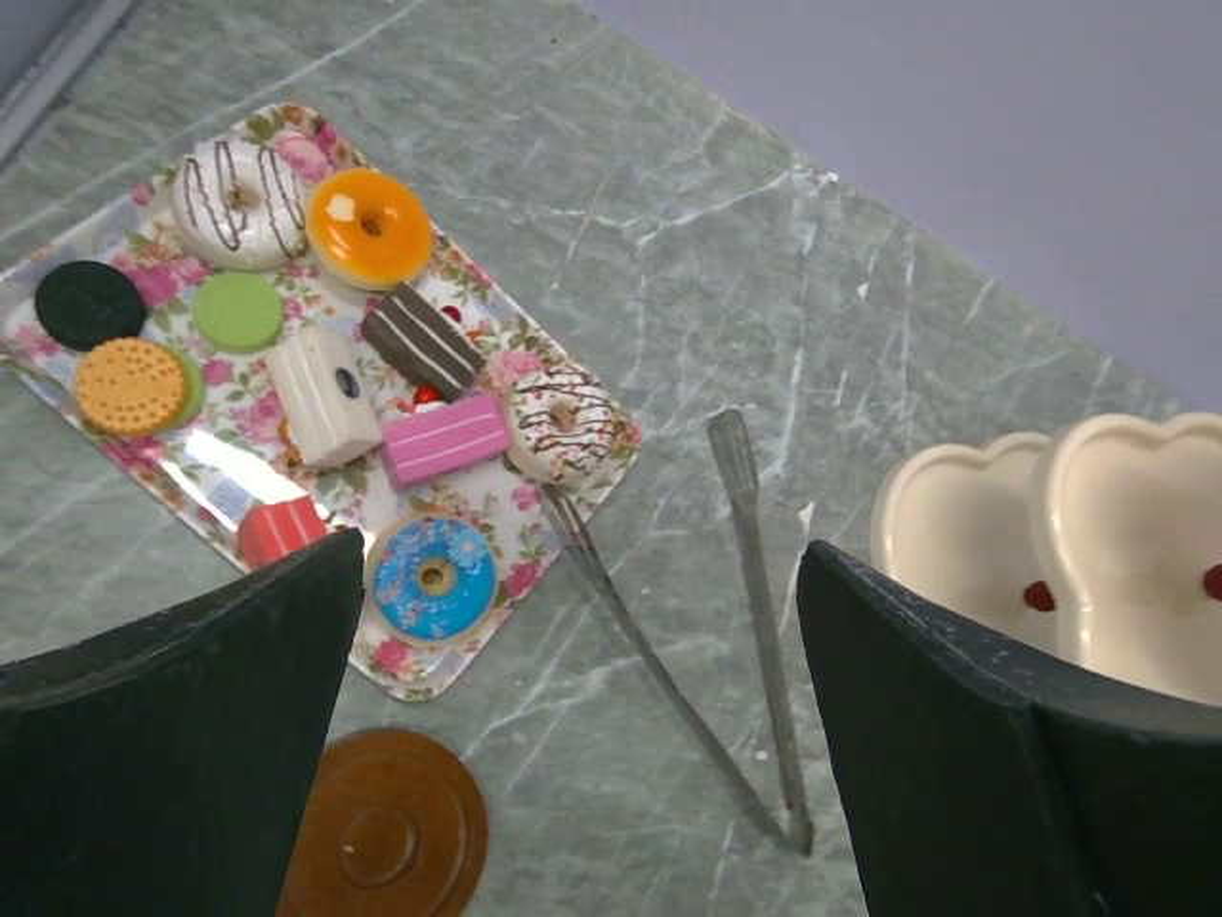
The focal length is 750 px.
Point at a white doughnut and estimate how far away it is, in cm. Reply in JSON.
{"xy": [235, 195], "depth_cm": 38.9}
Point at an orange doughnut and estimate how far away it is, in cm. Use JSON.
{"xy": [367, 224], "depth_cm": 42.1}
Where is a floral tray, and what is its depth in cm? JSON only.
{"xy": [218, 467], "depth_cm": 38.3}
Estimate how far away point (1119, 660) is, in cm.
42.3
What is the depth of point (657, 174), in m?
0.54
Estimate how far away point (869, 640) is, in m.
0.11
